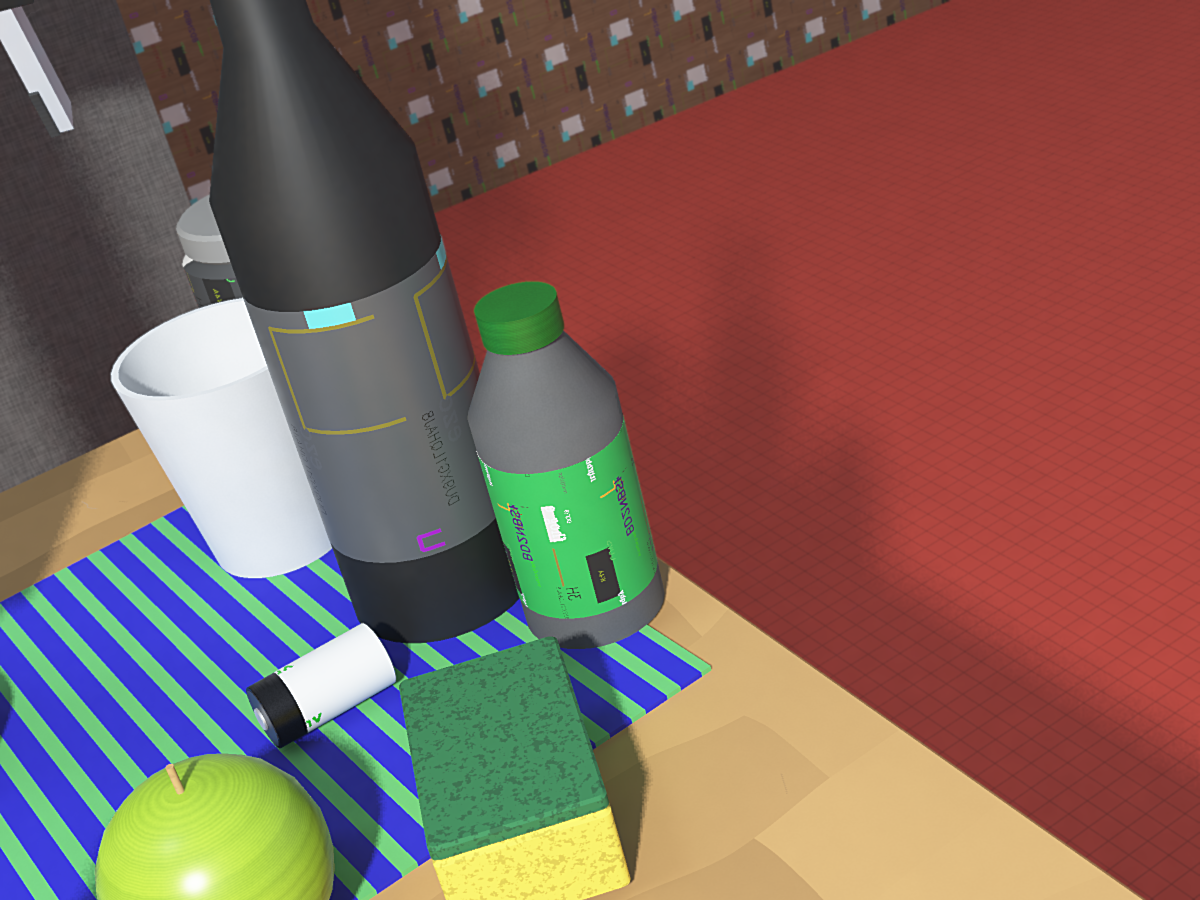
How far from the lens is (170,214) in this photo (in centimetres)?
113.6

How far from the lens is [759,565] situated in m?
2.220

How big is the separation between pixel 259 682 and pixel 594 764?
0.159 metres

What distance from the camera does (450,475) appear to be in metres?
0.645

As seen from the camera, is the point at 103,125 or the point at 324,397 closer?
the point at 324,397

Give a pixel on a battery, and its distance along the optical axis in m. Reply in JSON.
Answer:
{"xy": [321, 685], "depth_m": 0.633}

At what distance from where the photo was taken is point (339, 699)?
0.636 m

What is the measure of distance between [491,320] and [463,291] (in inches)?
100.00

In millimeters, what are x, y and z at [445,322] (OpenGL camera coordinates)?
(-57, 47, -627)

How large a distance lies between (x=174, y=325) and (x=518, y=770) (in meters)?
0.304

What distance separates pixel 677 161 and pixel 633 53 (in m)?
0.284

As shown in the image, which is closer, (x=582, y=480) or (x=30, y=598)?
(x=582, y=480)

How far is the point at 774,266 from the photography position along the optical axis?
9.642 ft

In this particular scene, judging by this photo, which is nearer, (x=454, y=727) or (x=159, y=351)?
(x=454, y=727)

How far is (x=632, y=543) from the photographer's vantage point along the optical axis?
640 millimetres

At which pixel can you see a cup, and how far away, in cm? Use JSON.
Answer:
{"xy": [223, 439], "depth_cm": 69.4}

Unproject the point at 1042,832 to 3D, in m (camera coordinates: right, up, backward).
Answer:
(0.137, -0.118, -0.530)

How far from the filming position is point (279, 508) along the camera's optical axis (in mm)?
721

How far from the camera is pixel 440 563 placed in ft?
2.160
